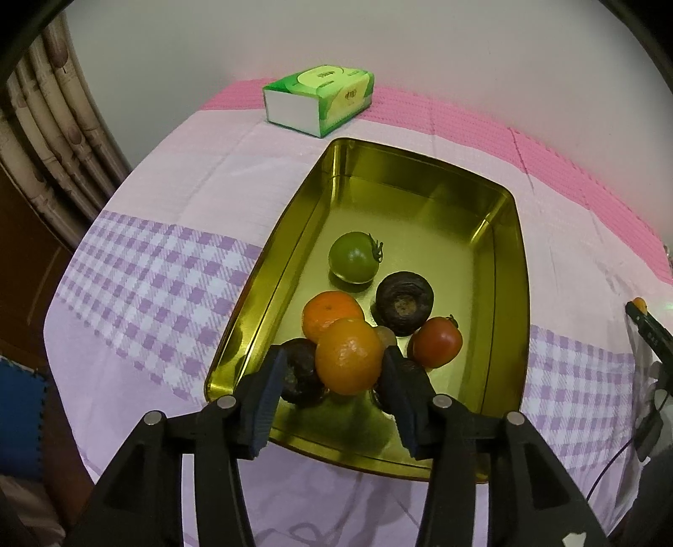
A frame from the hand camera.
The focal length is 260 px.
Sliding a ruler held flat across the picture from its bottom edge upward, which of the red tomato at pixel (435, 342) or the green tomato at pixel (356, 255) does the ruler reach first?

the red tomato

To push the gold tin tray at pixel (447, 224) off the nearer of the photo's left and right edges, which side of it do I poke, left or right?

left

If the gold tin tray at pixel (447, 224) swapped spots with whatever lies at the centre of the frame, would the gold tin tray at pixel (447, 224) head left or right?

left

